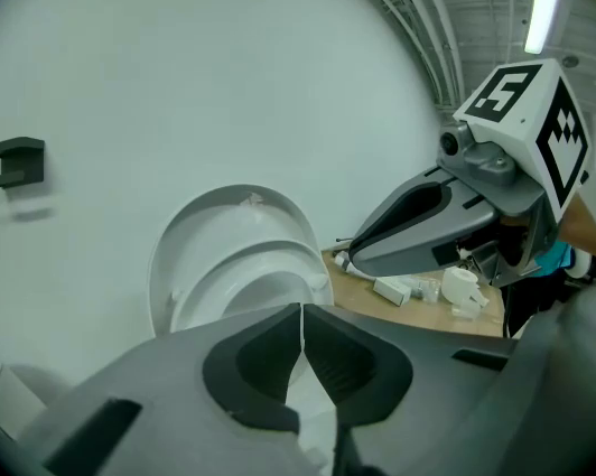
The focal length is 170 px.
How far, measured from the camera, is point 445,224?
0.077 meters

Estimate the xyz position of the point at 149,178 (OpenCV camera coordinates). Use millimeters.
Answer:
(-383, -143, 338)

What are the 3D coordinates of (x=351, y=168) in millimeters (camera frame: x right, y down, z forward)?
(275, -356, 804)

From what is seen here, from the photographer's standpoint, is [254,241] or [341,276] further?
[341,276]

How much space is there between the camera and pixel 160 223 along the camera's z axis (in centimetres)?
38.6

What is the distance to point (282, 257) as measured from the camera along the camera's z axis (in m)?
0.283

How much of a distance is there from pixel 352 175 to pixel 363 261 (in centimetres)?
82.3

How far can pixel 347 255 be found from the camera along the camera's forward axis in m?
0.693

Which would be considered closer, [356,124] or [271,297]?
[271,297]

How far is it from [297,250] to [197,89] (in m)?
0.510

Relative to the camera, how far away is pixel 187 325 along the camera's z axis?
192mm

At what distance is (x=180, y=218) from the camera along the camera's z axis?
22.9 centimetres

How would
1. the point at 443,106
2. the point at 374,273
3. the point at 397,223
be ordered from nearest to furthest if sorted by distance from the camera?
the point at 374,273, the point at 397,223, the point at 443,106

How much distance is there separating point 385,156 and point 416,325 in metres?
1.050

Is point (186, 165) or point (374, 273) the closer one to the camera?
point (374, 273)

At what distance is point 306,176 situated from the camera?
646 millimetres

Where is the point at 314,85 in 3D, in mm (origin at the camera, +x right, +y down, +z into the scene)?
(65, -626, 538)

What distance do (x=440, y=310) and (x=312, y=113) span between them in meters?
0.862

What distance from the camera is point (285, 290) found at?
0.387m

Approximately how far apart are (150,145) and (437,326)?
3.002 feet

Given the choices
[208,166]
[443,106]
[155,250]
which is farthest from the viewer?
[443,106]

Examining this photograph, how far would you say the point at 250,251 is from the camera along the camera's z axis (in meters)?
0.240

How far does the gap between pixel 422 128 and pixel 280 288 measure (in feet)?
7.421
